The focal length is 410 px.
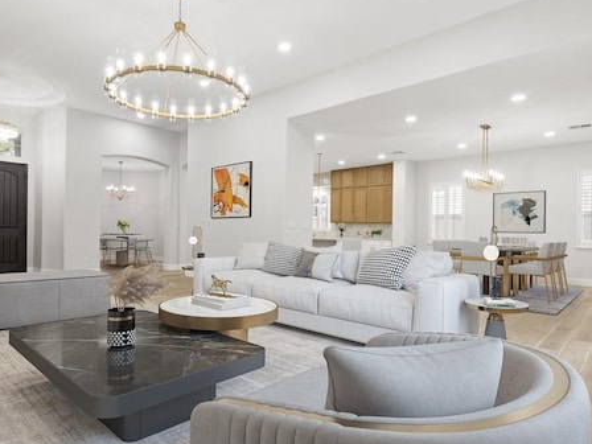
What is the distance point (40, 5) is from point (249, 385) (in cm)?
411

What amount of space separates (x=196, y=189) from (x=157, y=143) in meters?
2.07

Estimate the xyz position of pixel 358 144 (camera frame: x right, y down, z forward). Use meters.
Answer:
(1.26, -1.59, 8.75)

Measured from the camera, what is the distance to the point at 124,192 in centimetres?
1141

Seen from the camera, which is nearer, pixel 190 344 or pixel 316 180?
pixel 190 344

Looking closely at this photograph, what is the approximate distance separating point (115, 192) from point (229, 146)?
5887 mm

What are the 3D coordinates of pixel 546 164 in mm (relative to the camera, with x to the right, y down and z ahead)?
(5056, -1161, 9026)

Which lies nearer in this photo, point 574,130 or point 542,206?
point 574,130

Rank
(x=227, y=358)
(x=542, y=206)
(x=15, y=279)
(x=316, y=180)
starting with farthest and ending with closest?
(x=316, y=180), (x=542, y=206), (x=15, y=279), (x=227, y=358)

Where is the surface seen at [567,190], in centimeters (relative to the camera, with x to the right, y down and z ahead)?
(532, -60, 878)

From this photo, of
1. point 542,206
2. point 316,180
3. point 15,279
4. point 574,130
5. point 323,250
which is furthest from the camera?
point 316,180

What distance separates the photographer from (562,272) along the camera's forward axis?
7771 millimetres

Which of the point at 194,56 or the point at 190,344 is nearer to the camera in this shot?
the point at 190,344

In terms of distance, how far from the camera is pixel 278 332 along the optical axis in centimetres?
400

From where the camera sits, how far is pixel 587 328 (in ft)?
15.4

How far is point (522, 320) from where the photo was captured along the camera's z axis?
16.6ft

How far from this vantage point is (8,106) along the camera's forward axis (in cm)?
728

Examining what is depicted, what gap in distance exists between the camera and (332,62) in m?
5.33

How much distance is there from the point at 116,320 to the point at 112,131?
22.2 feet

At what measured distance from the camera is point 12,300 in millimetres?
3598

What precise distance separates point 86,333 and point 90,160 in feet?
19.6

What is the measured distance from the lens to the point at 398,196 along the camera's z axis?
1066 cm

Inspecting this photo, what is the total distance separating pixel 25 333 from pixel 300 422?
2304mm
